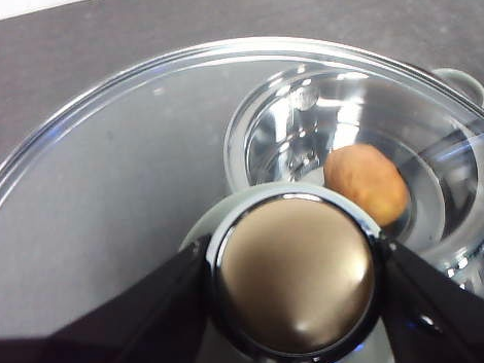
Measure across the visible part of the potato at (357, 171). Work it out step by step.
Physical size: about 8.7 cm
Edges: (330, 152), (406, 207)
Size in pixels = sqrt((406 - 330)^2 + (207 - 152)^2) = 94 px
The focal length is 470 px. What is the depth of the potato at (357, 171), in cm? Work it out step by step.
Distance from the camera = focal length * physical size / size in pixels = 470 * 8.7 / 94 = 43.5 cm
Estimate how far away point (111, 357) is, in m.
0.07
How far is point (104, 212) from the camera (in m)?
0.51
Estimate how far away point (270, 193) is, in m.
0.12
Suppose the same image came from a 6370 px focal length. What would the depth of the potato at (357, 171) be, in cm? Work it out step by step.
Distance from the camera = focal length * physical size / size in pixels = 6370 * 8.7 / 94 = 589.6 cm
